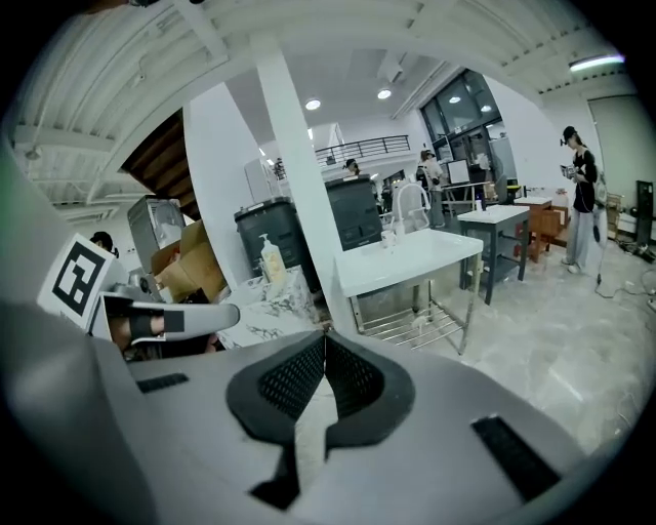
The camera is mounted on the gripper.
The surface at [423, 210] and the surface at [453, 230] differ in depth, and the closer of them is the surface at [423, 210].
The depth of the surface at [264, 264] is 91.6 centimeters.
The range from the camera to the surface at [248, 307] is 59.5 centimeters.
